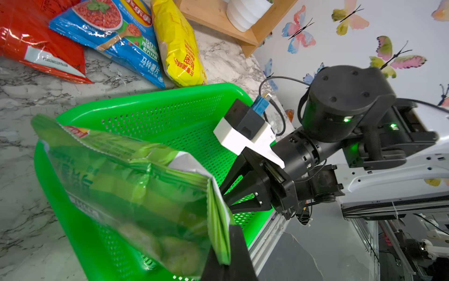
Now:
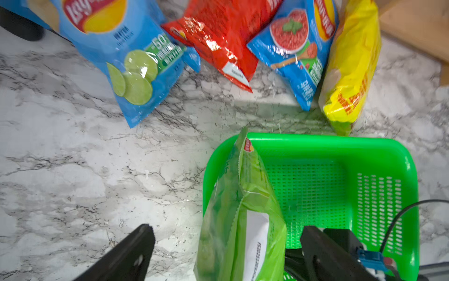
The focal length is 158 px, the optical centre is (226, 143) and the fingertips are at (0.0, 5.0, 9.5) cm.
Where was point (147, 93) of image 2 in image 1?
out of view
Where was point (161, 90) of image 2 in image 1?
out of view
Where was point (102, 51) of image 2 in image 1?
out of view
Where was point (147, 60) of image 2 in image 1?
out of view
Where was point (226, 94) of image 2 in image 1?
[58, 94]
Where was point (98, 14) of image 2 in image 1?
out of view
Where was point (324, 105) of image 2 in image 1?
[168, 72]
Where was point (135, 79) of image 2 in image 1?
out of view
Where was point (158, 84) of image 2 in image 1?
out of view
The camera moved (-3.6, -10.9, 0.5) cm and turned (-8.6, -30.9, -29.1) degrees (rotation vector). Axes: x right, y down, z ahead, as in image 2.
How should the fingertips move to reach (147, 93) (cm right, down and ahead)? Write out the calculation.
Match in image 1: out of view, so can't triangulate
Depth: about 23.8 cm
Right of the camera: about -11.9 cm
Down from the camera: about -7.0 cm
Offset = (right, down, depth) - fingertips = (-11.9, -7.0, 23.8) - (0.0, 5.0, 9.5) = (-11.9, -12.0, 14.3) cm
Between the fingers? no
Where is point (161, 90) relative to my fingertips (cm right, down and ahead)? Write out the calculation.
Match in image 1: out of view, so can't triangulate
Depth: about 24.8 cm
Right of the camera: about -10.3 cm
Down from the camera: about -7.8 cm
Offset = (right, down, depth) - fingertips = (-10.3, -7.8, 24.8) - (0.0, 5.0, 9.5) = (-10.3, -12.8, 15.3) cm
Between the fingers? no
